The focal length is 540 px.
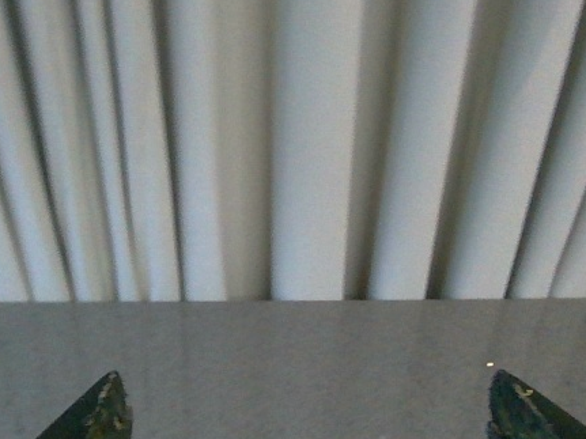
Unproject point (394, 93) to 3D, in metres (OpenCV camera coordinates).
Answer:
(0.112, -0.139, 0.624)

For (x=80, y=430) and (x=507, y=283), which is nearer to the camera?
(x=80, y=430)

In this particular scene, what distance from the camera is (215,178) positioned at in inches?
24.31

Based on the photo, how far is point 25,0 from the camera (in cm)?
51.1

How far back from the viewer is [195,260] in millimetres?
663

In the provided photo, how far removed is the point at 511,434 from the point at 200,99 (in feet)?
1.735

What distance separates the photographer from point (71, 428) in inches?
2.99

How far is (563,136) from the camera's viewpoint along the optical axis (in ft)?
2.080

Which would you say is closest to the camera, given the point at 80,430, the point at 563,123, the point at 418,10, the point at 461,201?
the point at 80,430

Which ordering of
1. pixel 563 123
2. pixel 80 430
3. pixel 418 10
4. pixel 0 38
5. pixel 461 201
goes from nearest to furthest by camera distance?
pixel 80 430 < pixel 0 38 < pixel 418 10 < pixel 563 123 < pixel 461 201

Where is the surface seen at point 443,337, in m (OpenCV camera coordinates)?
(0.180, 0.142, 0.656)

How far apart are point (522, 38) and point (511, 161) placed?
0.128 m

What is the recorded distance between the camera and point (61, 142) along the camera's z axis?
0.569 meters

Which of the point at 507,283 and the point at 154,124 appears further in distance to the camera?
the point at 507,283

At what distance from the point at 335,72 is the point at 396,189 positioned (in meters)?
0.159

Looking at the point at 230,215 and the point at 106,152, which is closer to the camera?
the point at 106,152

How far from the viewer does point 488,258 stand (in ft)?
2.272

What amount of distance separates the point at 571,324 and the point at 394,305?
21.7cm

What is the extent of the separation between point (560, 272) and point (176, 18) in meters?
0.565

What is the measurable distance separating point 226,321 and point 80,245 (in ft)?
0.647

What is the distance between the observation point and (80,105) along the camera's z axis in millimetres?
567

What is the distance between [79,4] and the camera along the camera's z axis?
20.55 inches

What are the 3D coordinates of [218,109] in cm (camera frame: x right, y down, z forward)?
(-8.1, -11.8, 59.0)
